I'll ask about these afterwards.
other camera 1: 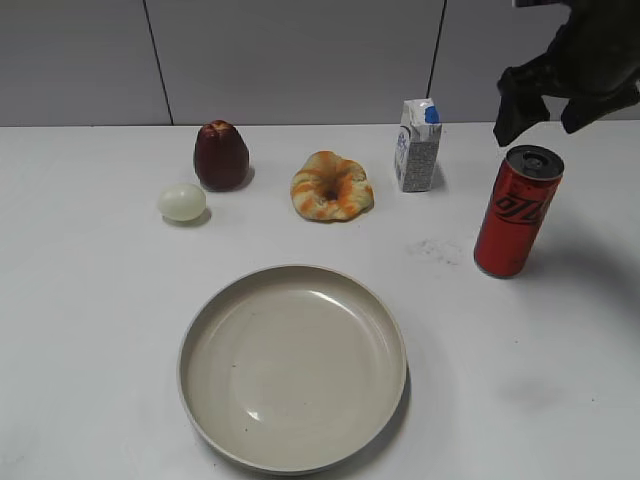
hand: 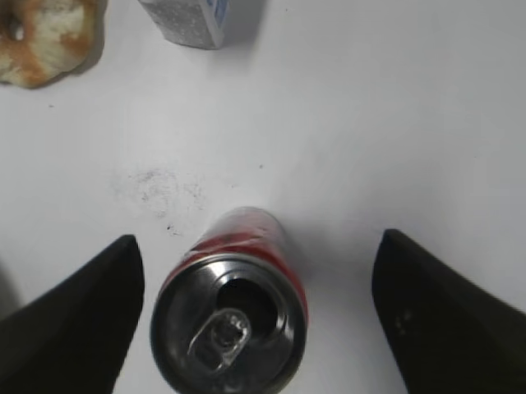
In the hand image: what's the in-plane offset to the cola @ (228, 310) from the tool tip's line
Needs 1.1 centimetres left and 2.1 centimetres down to point at the cola @ (228, 310).
